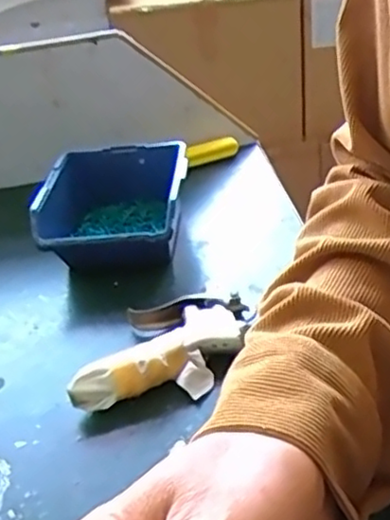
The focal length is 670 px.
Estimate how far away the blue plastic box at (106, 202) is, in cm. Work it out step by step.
Endpoints: (29, 207), (179, 207)
Physical span ~ 12.7 cm
Span in pixels = 179 - 29 = 150 px
Depth = focal length * physical span / span in pixels = 670 * 12.7 / 150 = 56.7 cm
